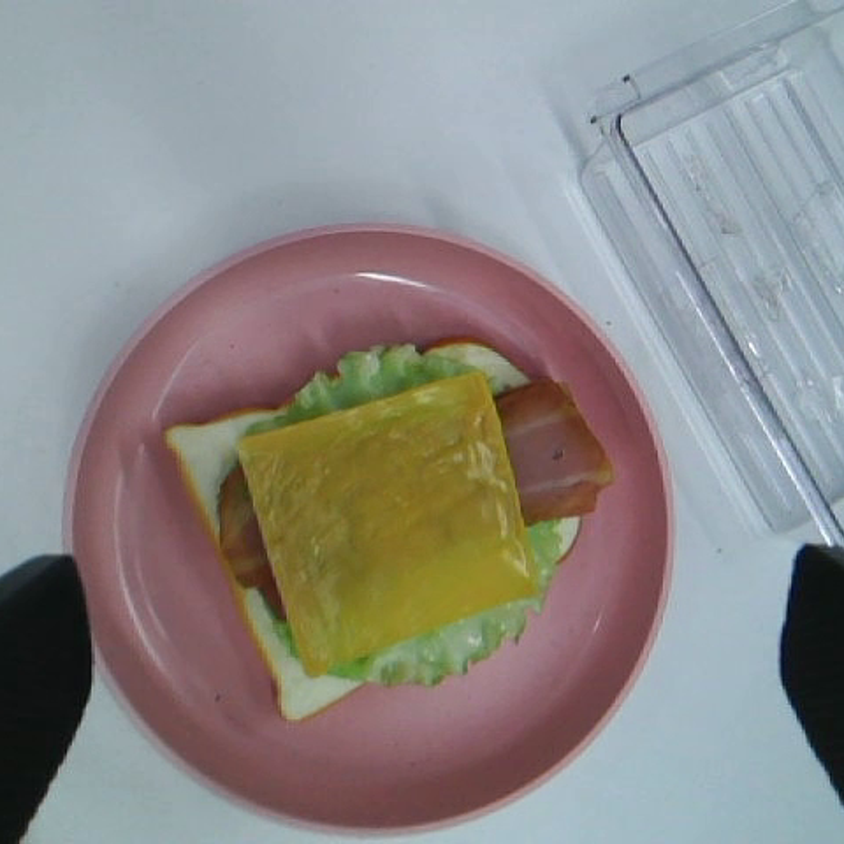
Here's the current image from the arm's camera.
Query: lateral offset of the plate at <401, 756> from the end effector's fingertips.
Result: left by 10 mm
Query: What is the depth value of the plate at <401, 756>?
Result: roughly 308 mm
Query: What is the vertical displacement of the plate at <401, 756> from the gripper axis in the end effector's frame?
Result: down by 160 mm
